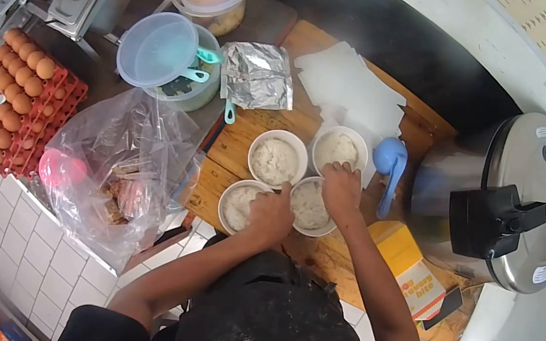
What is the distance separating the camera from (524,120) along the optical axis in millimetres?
413

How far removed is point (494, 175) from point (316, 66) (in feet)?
1.636

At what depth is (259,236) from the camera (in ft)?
1.595

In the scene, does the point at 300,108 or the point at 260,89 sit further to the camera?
the point at 300,108

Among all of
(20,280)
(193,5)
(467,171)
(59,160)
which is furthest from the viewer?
(20,280)

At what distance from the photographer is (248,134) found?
70.3 centimetres

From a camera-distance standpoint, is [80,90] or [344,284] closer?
[80,90]

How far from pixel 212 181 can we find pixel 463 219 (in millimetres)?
534

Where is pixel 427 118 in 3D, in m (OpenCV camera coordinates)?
(0.435, -0.142, 0.747)

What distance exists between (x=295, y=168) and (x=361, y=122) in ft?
0.700

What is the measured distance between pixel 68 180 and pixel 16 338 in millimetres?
1271

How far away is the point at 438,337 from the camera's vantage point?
685 mm

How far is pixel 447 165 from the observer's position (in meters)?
0.725

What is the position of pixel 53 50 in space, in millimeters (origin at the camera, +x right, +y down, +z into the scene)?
(-601, -329, 600)

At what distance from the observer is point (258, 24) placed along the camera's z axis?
675mm

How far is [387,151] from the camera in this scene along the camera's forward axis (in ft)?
2.261

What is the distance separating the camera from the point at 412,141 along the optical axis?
735 millimetres

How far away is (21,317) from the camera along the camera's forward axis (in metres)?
1.071

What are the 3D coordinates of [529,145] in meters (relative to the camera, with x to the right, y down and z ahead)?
(0.479, -0.043, 0.398)

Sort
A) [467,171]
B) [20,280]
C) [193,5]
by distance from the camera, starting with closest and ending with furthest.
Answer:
[193,5] < [467,171] < [20,280]

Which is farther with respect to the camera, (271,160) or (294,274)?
(271,160)

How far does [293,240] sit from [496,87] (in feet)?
1.992

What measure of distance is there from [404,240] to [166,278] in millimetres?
468
